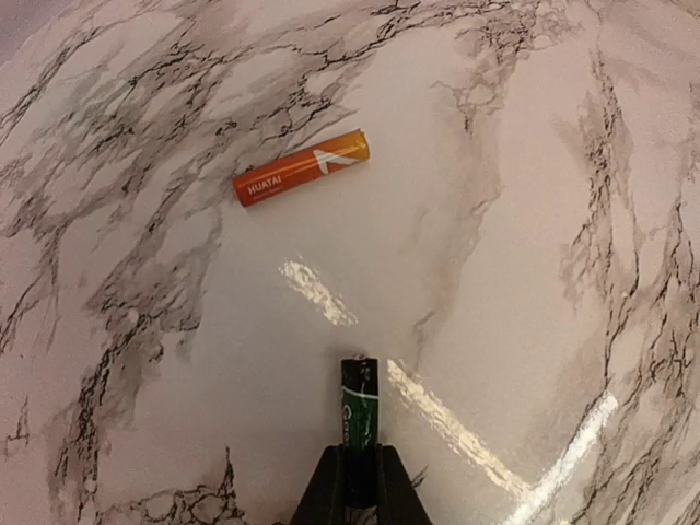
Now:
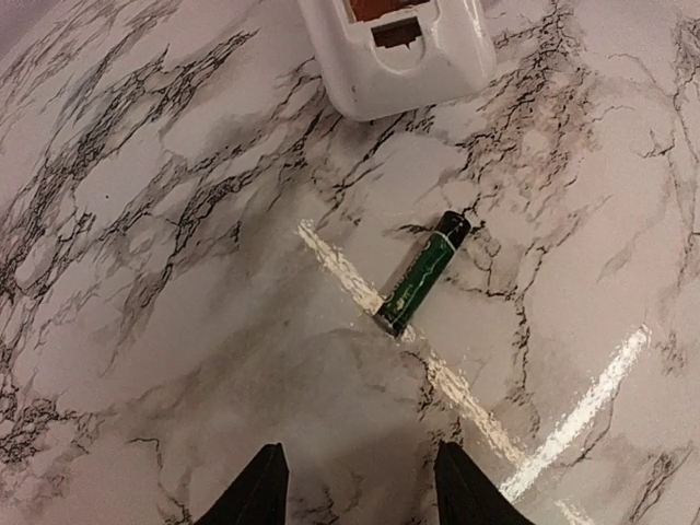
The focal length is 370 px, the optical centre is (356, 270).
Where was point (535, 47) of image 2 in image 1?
out of view
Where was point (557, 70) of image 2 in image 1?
out of view
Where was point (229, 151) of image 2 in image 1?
out of view
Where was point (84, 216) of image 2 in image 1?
out of view
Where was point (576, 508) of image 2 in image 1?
out of view
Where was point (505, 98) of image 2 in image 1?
out of view
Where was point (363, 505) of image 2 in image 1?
out of view
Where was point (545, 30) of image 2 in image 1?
out of view
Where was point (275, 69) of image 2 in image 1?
out of view
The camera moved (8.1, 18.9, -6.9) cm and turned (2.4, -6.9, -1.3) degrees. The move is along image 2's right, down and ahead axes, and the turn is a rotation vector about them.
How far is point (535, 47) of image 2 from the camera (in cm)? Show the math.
Match in image 1: out of view, so can't triangulate
Estimated depth ≈ 13.9 cm
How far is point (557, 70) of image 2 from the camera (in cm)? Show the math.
Match in image 1: out of view, so can't triangulate
Estimated depth ≈ 13.4 cm
